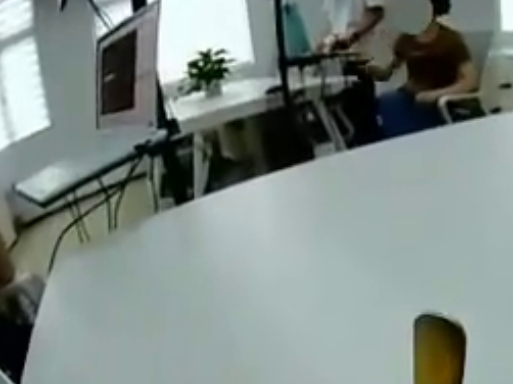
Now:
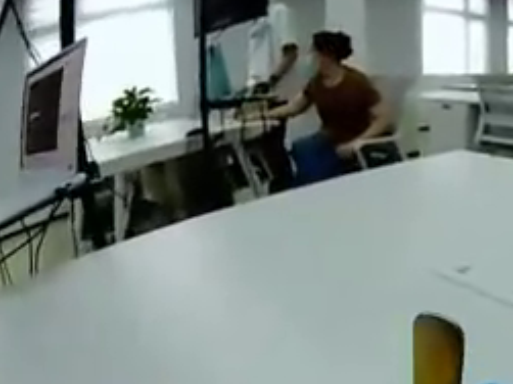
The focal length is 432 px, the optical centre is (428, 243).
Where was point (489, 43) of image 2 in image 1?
out of view
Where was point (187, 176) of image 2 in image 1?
[266, 133]
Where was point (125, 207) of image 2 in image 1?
[204, 164]
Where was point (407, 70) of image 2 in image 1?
[486, 27]
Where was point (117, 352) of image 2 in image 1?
[202, 304]
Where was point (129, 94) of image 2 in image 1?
[204, 56]
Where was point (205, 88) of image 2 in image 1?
[283, 47]
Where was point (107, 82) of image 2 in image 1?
[180, 46]
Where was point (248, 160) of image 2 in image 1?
[329, 116]
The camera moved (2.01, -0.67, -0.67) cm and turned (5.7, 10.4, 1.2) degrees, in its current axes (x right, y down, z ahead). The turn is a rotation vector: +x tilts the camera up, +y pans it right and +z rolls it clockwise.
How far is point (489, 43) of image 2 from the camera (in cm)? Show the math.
Match in image 1: out of view, so can't triangulate
Estimated depth ≈ 495.4 cm
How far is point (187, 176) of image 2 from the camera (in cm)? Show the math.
Match in image 1: (266, 133)
Lens distortion: too large to triangulate
Estimated depth ≈ 203.8 cm
